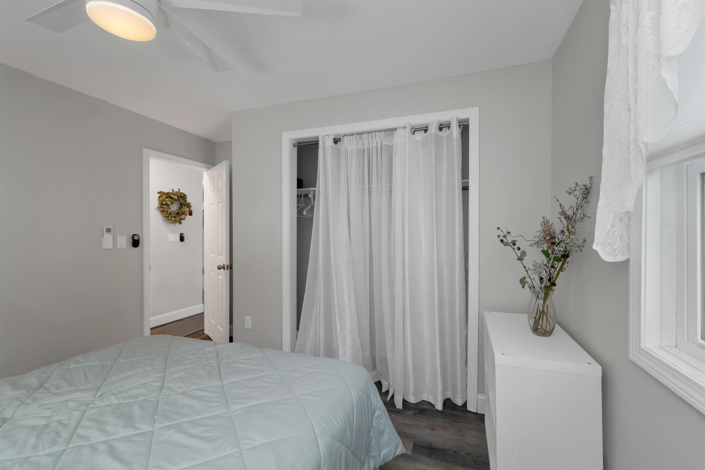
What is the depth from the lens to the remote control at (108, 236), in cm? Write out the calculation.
Edge pixels: (107, 226), (107, 248)
True span across the view ~ 20.0 cm
Apparent span = 248 - 226 = 22 px
Focal length ~ 270 px
Depth = focal length * true span / apparent span = 270 * 20.0 / 22 = 245.5 cm
